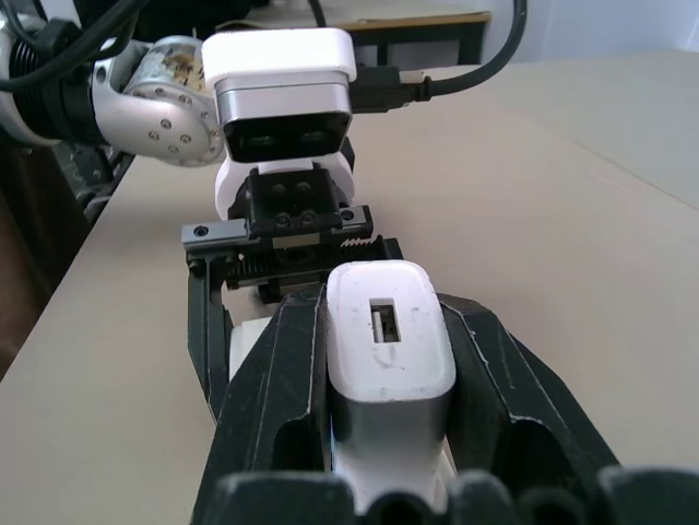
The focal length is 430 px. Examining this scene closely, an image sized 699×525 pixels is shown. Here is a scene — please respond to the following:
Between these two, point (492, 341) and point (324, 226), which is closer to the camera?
point (492, 341)

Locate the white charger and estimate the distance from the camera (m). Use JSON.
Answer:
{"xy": [387, 350], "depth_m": 0.077}

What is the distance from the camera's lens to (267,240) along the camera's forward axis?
17.2 cm

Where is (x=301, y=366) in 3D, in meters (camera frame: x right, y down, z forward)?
(-0.006, 0.016, 0.064)

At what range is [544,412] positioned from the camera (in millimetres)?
61

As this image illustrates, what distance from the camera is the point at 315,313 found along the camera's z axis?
79mm

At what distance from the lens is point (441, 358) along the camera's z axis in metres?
0.075

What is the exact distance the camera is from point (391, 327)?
8.2cm

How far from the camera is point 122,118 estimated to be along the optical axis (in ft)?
0.781

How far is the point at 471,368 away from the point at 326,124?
0.103m

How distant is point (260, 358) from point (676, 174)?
409 millimetres

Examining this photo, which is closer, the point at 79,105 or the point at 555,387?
the point at 555,387

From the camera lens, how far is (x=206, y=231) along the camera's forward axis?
17.7 centimetres

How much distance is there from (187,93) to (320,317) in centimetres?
20.0

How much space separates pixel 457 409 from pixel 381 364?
0.048 feet

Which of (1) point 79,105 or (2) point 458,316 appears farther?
(1) point 79,105

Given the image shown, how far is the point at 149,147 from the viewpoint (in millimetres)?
252

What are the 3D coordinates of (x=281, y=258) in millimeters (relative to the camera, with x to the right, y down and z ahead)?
(-27, -1, 189)
